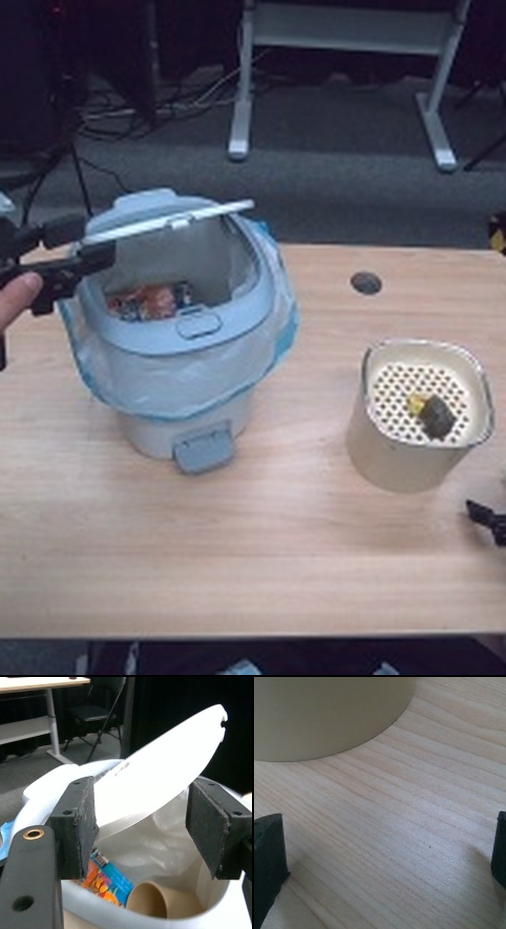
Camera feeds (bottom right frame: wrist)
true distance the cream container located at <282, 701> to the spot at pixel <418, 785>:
6cm
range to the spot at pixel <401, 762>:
13cm
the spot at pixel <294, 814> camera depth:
11cm
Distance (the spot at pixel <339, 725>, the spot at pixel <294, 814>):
4cm
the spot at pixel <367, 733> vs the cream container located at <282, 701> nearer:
the cream container located at <282, 701>
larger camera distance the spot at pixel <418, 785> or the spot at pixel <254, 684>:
the spot at pixel <418, 785>
